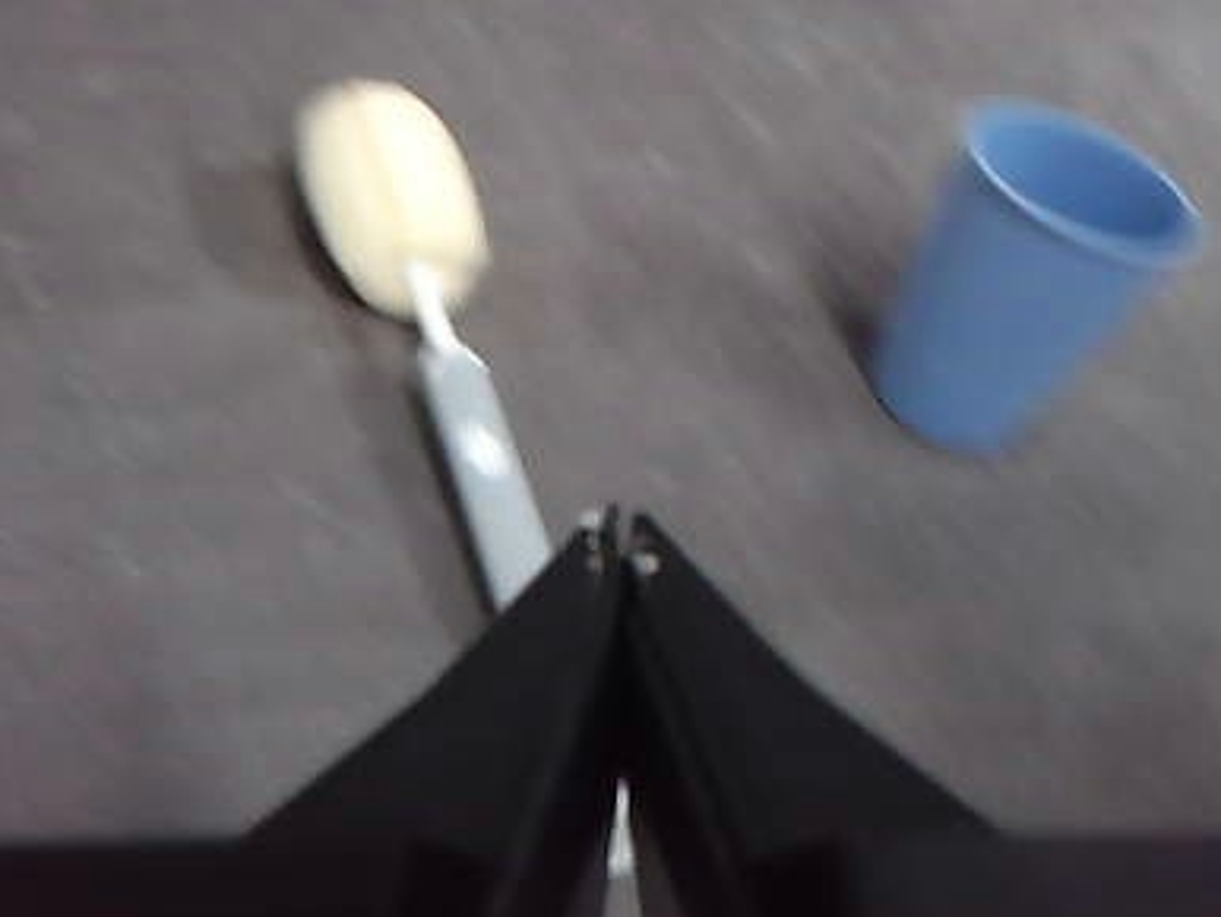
If the cup shifted slightly left in the frame, would the horizontal distance between the cup and the grey handle shrink?
Options: no | yes
yes
Splitting the picture with one vertical line so the cup and the grey handle land on different sides, which side gets the grey handle: left or right?
Options: right | left
left
